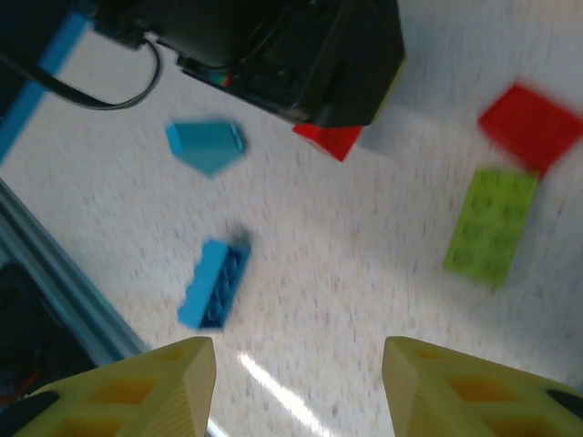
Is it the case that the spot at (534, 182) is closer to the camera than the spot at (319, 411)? yes
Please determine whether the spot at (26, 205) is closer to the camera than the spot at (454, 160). no
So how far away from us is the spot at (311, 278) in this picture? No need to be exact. 249 mm
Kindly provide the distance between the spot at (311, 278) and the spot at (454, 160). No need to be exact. 122 mm
